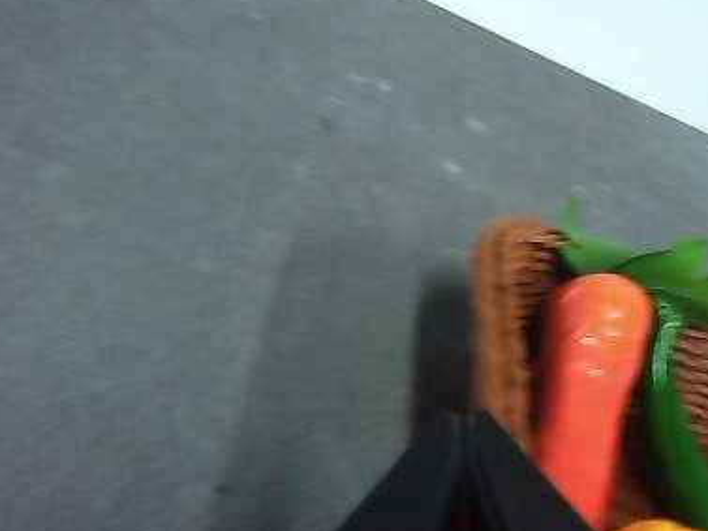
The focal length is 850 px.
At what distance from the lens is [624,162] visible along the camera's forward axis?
2.098 ft

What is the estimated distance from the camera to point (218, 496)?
27.7 cm

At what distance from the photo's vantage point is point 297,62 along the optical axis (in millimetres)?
537

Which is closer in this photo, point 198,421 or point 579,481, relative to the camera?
point 579,481

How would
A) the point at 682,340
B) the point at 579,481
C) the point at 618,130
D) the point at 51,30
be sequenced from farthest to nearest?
1. the point at 618,130
2. the point at 51,30
3. the point at 682,340
4. the point at 579,481

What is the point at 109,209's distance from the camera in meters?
0.36

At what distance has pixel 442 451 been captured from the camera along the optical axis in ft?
0.37

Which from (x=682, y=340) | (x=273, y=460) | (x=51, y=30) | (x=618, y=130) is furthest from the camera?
(x=618, y=130)

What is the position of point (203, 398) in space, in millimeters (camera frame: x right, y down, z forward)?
(-50, 45, 304)

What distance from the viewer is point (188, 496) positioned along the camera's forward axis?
27.3 cm

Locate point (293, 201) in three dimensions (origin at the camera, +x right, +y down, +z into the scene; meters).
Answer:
(-0.028, -0.031, 0.416)

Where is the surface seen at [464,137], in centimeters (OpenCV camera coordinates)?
(7.2, -8.4, 55.3)

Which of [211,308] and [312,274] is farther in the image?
[312,274]

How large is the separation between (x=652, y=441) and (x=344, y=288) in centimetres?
14.5

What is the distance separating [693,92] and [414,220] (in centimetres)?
45.5

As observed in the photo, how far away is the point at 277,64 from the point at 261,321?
230mm

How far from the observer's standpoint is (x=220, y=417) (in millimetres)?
300

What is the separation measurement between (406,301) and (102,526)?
172 millimetres

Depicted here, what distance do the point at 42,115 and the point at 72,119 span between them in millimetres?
12

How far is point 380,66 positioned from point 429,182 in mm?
136

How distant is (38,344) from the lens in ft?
0.97

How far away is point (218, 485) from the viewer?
11.03 inches

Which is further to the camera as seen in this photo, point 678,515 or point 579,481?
point 678,515
